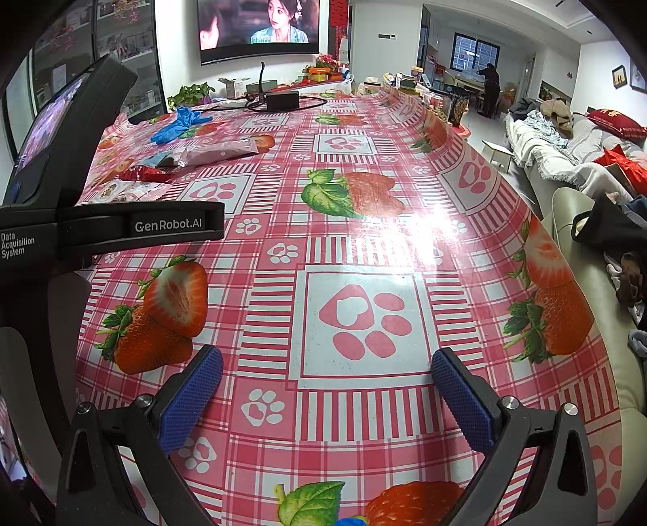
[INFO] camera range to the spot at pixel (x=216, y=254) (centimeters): 15.3
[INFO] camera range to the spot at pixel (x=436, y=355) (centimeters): 10.1
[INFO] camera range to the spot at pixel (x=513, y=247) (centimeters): 13.0
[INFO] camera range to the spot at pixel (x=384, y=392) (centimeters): 10.0
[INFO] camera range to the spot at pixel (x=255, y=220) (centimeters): 17.4
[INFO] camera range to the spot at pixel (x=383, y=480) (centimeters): 7.3
